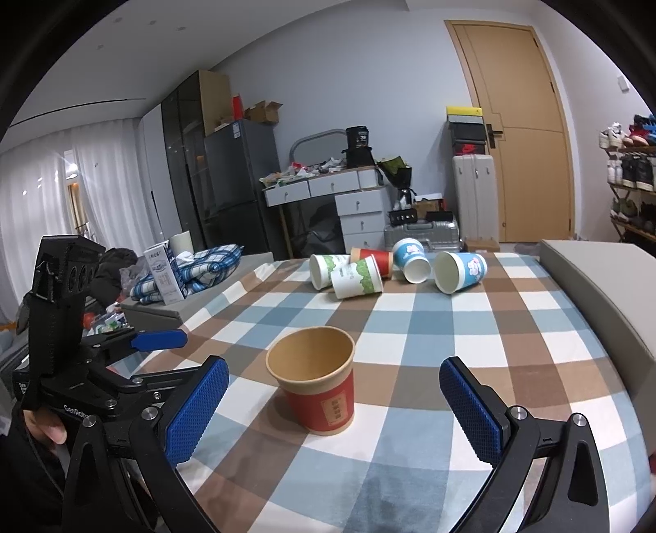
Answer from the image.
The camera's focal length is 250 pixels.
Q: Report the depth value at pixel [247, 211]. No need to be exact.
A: ~205 cm
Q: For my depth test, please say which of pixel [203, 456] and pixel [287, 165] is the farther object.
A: pixel [287, 165]
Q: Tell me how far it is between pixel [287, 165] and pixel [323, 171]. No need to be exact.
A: ~65 cm
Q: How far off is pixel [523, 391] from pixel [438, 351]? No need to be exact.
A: ~12 cm
